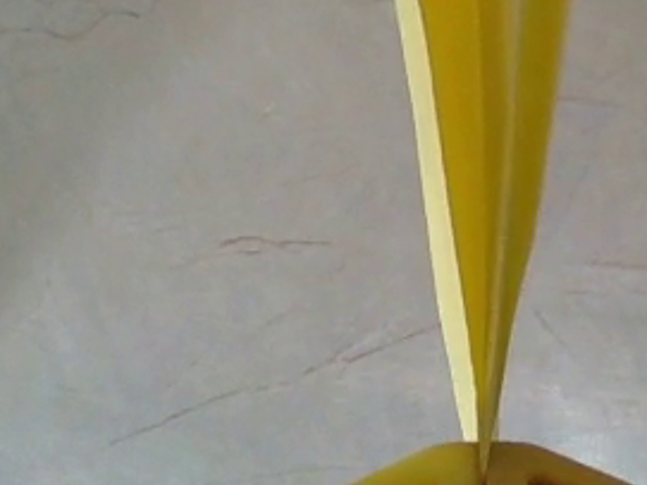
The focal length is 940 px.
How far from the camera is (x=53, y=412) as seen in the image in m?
0.30

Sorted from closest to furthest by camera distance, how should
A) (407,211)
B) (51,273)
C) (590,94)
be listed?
1. (590,94)
2. (407,211)
3. (51,273)

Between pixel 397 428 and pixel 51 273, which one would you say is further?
pixel 51 273

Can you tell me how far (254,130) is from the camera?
25.0 cm

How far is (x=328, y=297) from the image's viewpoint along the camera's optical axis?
0.25 m

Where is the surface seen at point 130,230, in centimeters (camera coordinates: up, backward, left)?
(0.4, -27.6, 5.3)

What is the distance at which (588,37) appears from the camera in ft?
0.67

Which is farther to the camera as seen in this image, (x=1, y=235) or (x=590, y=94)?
(x=1, y=235)

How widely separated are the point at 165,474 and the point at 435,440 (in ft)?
0.28

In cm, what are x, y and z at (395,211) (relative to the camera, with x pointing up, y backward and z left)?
(0.8, -23.6, -1.8)

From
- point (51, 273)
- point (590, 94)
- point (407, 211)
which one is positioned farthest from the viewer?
point (51, 273)

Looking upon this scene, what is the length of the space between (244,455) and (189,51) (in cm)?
11.2

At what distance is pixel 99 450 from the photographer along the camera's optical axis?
0.30m

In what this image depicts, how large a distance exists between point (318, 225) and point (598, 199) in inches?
2.90

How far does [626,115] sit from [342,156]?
7.3 cm

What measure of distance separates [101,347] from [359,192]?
9.8cm

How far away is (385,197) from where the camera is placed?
0.774 ft

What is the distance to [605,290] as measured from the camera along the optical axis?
0.704 ft

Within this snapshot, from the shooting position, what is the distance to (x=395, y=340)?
244 millimetres

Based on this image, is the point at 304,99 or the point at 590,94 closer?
the point at 590,94

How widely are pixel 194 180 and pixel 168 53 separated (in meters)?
0.04

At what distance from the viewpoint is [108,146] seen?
10.77 inches

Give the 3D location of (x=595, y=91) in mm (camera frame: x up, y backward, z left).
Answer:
(34, -205, -62)
